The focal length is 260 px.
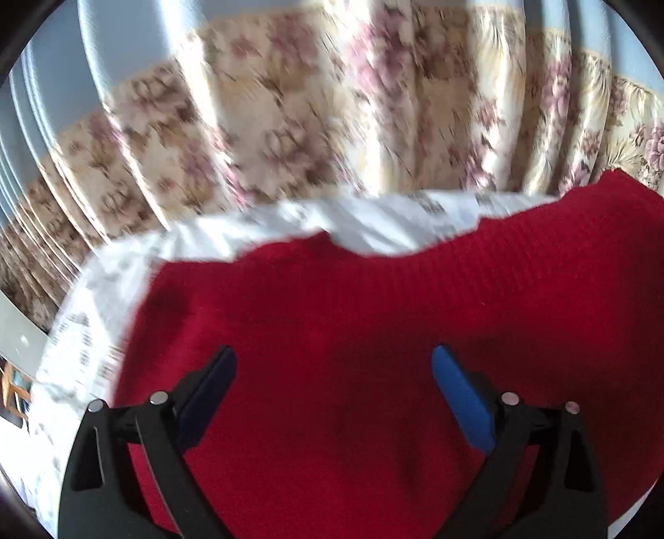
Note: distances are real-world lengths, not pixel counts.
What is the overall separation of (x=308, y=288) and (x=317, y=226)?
0.294 ft

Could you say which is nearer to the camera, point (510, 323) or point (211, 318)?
point (510, 323)

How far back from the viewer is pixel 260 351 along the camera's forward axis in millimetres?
137

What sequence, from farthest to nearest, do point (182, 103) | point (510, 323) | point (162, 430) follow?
point (182, 103)
point (510, 323)
point (162, 430)

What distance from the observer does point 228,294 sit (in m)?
0.163

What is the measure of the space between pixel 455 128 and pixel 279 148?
1.078 feet

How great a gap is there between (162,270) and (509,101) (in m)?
0.466

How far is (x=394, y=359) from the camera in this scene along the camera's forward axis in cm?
12.8

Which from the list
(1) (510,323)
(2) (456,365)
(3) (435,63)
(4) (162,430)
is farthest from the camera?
(3) (435,63)

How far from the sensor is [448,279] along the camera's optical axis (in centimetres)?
14.9

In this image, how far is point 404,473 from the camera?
0.288 feet

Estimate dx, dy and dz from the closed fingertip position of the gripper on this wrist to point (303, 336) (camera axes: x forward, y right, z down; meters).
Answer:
(0.011, -0.016, 0.002)

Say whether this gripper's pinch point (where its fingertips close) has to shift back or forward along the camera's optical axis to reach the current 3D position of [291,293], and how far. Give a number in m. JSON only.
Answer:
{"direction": "forward", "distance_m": 0.031}

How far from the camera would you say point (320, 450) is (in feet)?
0.327

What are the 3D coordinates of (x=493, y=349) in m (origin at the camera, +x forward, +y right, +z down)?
(0.117, 0.090, 0.043)

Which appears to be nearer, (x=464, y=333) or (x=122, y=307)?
(x=464, y=333)

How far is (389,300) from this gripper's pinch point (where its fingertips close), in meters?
0.042

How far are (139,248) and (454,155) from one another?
0.577 metres

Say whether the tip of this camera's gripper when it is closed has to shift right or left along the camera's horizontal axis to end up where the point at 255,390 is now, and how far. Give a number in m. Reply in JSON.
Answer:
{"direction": "left", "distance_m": 0.041}

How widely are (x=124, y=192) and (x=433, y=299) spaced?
0.690 metres

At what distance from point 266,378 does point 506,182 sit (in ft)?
1.489

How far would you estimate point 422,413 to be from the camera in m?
0.108

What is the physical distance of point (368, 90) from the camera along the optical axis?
26.8 cm

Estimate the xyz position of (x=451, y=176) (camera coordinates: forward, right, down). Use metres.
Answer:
(0.471, 0.252, -0.203)

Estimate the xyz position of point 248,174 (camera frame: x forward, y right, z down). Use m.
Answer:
(0.379, -0.136, -0.158)

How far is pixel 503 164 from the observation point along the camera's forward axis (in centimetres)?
31.5

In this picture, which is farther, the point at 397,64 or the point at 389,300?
the point at 397,64
